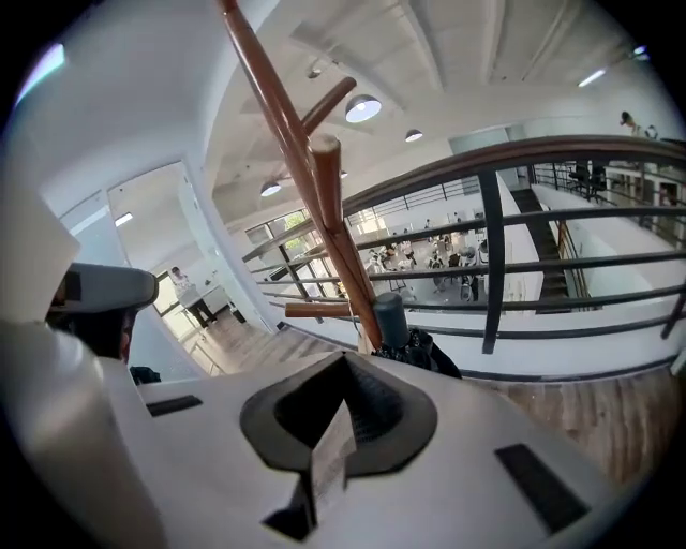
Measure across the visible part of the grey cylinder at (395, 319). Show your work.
True span ≈ 3.2 cm
Opposite edges: (378, 323), (406, 317)
Span in the image = √((406 − 378)² + (323 − 317)²) = 29 px
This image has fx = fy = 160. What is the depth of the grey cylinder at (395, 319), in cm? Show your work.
Distance = focal length × true span / span in the image = 160 × 3.2 / 29 = 17.7 cm
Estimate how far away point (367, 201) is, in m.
0.643
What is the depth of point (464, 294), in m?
3.831
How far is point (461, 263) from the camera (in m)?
4.540
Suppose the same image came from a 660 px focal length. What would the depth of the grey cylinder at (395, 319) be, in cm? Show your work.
Distance = focal length × true span / span in the image = 660 × 3.2 / 29 = 72.8 cm
